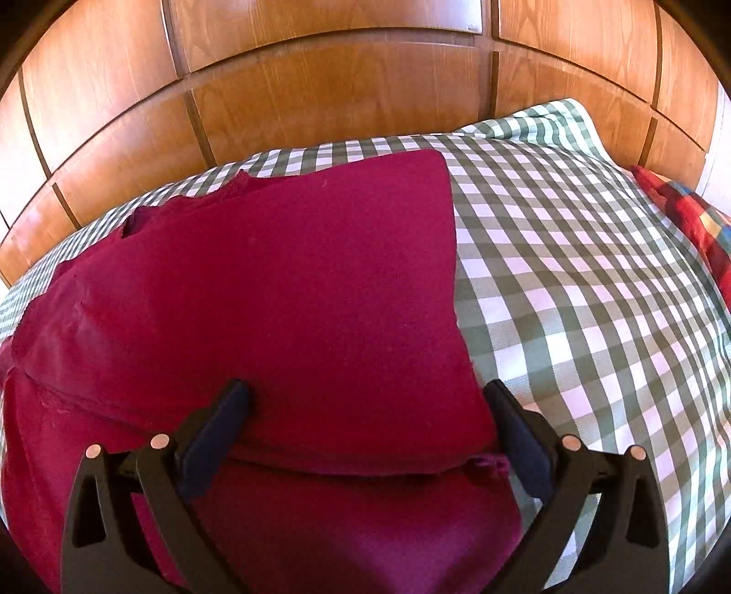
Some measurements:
depth to point (528, 242):
0.169 meters.
sensor-to-point (272, 539) distance:
0.067 meters.
shallower of point (236, 414) and the crimson garment located at (274, 293):
Point (236, 414).
